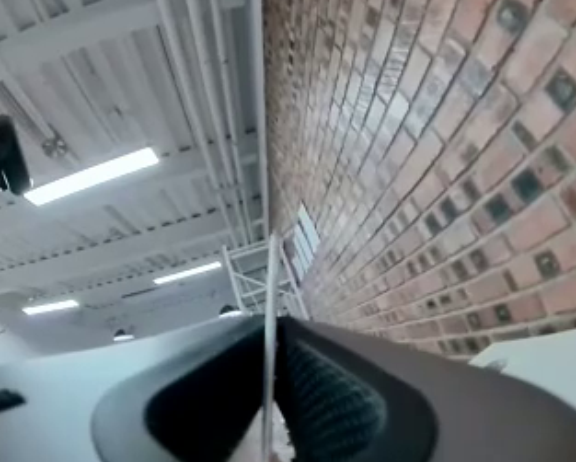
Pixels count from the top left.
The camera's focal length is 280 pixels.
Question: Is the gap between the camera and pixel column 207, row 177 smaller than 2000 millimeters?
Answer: no

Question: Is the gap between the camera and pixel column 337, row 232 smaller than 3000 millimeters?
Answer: yes

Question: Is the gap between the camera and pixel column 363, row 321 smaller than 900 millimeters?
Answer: no

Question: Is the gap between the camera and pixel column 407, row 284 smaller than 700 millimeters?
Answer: no

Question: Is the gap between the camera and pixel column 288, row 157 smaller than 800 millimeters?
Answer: no

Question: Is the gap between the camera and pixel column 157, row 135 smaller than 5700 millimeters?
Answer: yes

